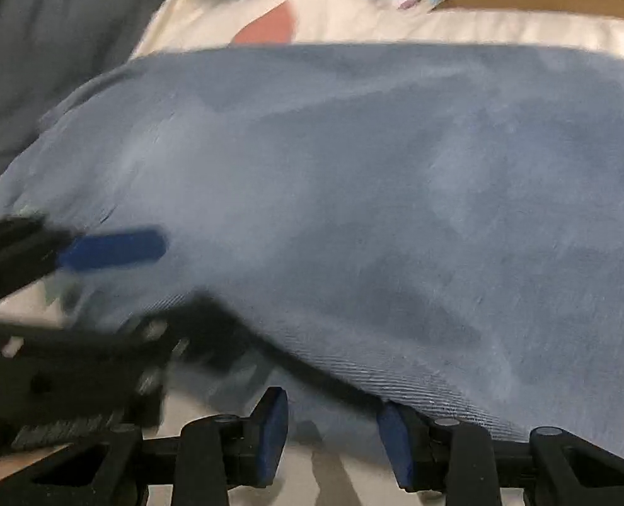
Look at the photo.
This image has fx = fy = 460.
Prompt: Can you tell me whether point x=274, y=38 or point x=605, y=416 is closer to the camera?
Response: point x=605, y=416

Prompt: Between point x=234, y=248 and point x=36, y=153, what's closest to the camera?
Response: point x=234, y=248

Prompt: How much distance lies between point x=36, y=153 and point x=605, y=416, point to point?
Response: 52.5 cm

